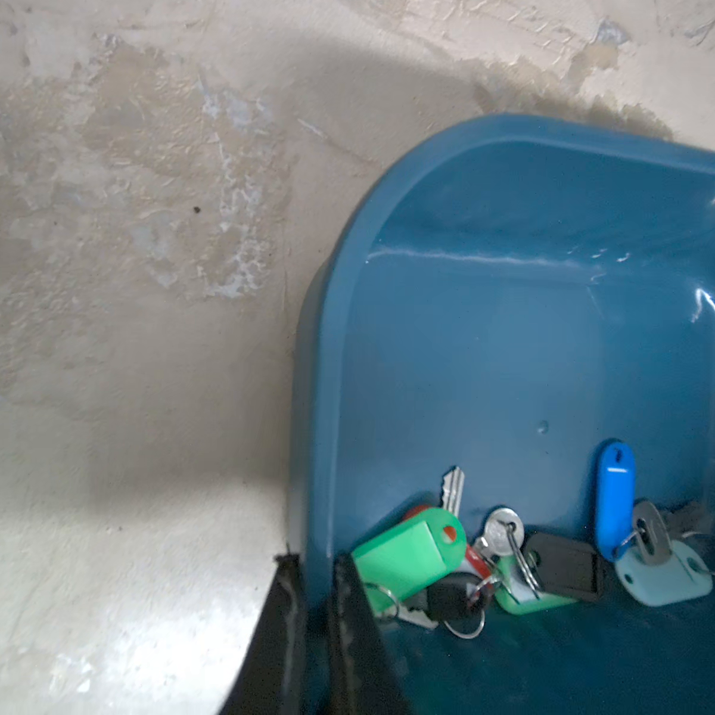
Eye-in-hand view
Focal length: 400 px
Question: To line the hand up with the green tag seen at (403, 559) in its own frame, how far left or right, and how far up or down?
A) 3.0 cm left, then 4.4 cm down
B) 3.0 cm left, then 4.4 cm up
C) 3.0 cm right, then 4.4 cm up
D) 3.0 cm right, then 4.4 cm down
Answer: D) 3.0 cm right, then 4.4 cm down

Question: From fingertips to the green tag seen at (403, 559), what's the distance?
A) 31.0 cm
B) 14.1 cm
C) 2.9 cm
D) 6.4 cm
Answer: D) 6.4 cm

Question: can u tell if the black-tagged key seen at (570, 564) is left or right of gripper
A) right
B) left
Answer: A) right

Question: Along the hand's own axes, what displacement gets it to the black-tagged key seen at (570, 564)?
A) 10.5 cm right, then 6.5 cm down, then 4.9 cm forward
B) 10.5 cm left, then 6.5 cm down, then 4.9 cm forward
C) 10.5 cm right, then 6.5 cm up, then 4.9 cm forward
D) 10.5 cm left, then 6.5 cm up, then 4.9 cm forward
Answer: A) 10.5 cm right, then 6.5 cm down, then 4.9 cm forward

